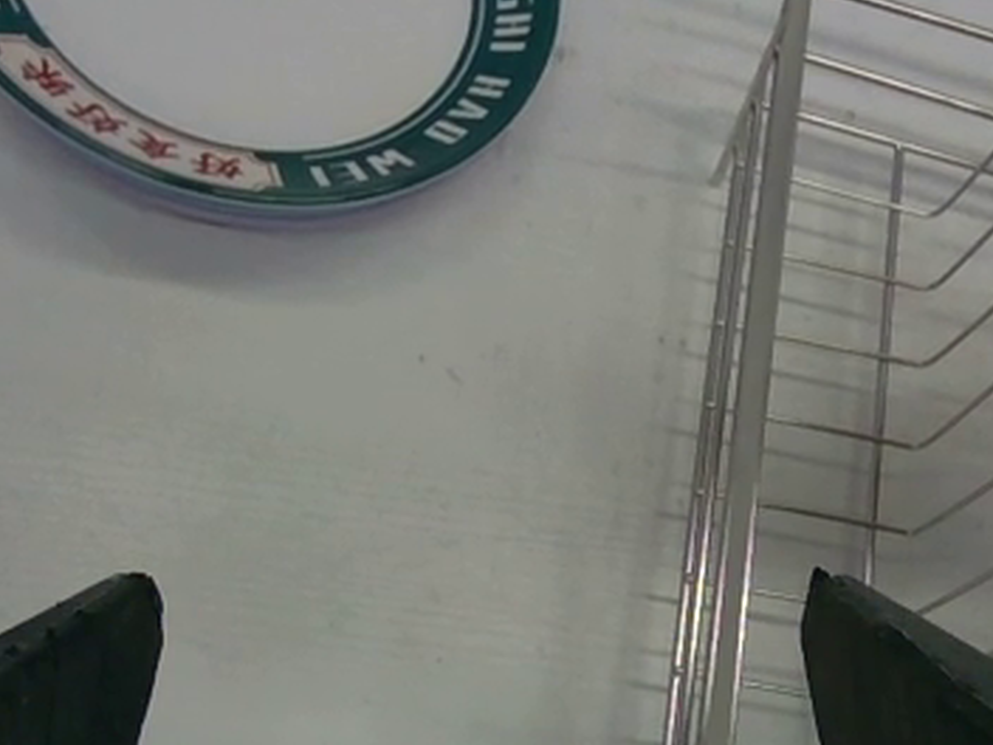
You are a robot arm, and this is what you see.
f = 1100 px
**Question:** To look directly at the rack at x=980, y=134, should a person sharing the camera's viewpoint turn left or right?
**Answer:** right

**Question:** Which way should a virtual pan shift the view, right or left, so that the rack at x=980, y=134 drifts toward the edge?
**Answer:** left

